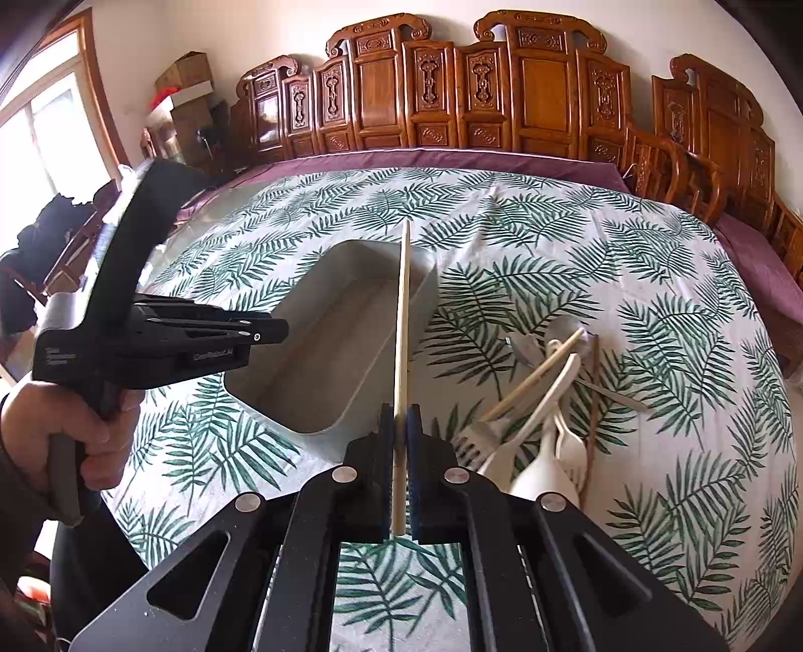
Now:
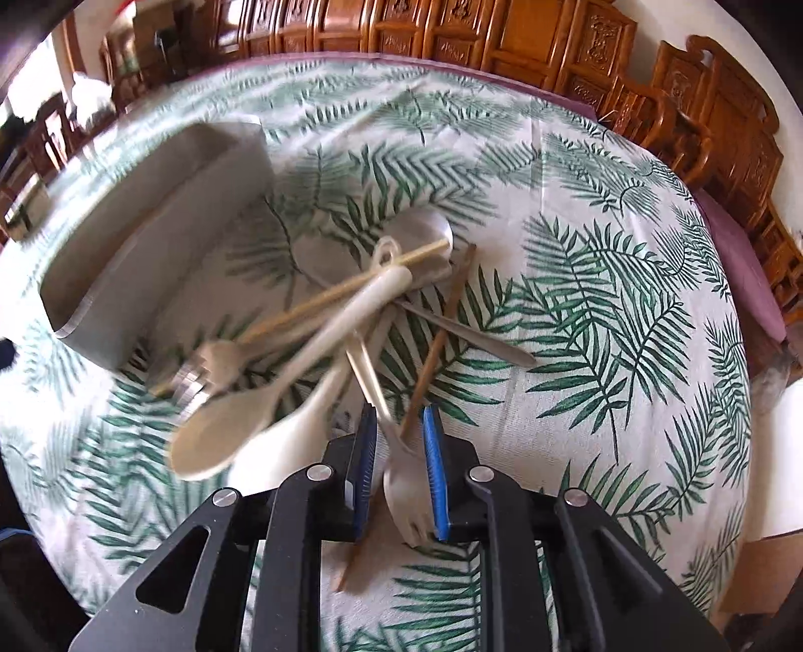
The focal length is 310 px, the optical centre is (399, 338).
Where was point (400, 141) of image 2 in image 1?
[516, 255]
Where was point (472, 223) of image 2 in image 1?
[589, 319]
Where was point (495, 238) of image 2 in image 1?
[605, 327]
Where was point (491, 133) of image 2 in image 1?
[570, 234]
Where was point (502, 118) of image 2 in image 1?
[570, 215]
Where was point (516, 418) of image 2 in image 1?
[645, 436]
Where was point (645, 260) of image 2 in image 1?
[694, 313]
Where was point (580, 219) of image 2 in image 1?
[648, 296]
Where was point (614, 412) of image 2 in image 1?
[694, 421]
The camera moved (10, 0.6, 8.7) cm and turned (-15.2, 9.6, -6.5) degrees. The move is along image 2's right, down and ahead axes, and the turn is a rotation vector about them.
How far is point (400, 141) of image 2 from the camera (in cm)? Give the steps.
In image 1: (516, 255)
Lens distortion: too large to triangulate
Depth by eye ≈ 24.8 cm
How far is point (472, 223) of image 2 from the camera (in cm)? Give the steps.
In image 1: (589, 319)
Lens distortion: too large to triangulate
Depth by eye ≈ 20.1 cm
